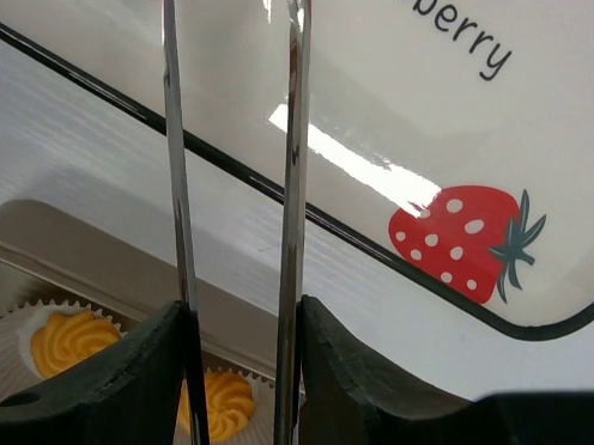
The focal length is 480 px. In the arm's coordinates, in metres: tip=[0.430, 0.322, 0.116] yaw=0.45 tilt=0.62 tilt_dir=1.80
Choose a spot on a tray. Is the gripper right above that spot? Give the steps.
Tray: pixel (26, 250)
Spot straight below the gripper: (222, 244)
Offset right in the picture ≈ -0.072 m
Offset up in the picture ≈ 0.014 m
Picture right, in the arm's axes = (cos(yaw), sin(yaw)) = (cos(0.45), sin(0.45)) = (0.900, 0.435)
Picture up, in the arm's axes = (-sin(yaw), cos(yaw)) = (-0.435, 0.900)
Move = offset right × picture right + offset up × picture up = -0.072 × (0.900, 0.435) + 0.014 × (-0.435, 0.900) = (-0.071, -0.019) m
Target = tip + move = (0.430, 0.322) + (-0.071, -0.019) = (0.359, 0.303) m
Length of the move = √((-0.071)² + (-0.019)²) = 0.073 m
Lined up (within 0.02 m)? 0.073 ≥ 0.02, so no
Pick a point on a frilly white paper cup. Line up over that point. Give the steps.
Frilly white paper cup: pixel (0, 363)
Spot straight below the gripper: (222, 244)
Offset right in the picture ≈ -0.104 m
Offset up in the picture ≈ -0.048 m
Picture right, in the arm's axes = (cos(yaw), sin(yaw)) = (cos(0.45), sin(0.45)) = (0.900, 0.435)
Picture up, in the arm's axes = (-sin(yaw), cos(yaw)) = (-0.435, 0.900)
Move = offset right × picture right + offset up × picture up = -0.104 × (0.900, 0.435) + (-0.048) × (-0.435, 0.900) = (-0.073, -0.088) m
Target = tip + move = (0.430, 0.322) + (-0.073, -0.088) = (0.357, 0.234) m
Length of the move = √((-0.073)² + (-0.088)²) = 0.114 m
Lined up before moving (within 0.02 m)? 0.114 ≥ 0.02, so no
